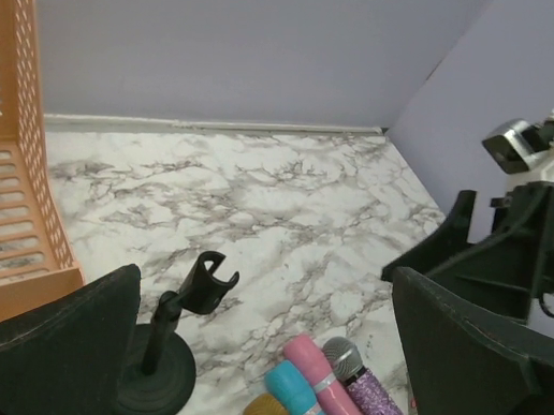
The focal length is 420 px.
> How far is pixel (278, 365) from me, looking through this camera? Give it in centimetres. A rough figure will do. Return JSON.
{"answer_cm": 50}
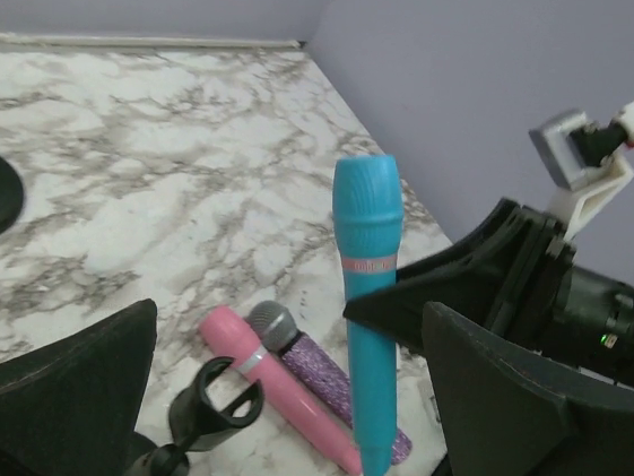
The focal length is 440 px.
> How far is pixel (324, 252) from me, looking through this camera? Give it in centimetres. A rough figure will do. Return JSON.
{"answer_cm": 64}
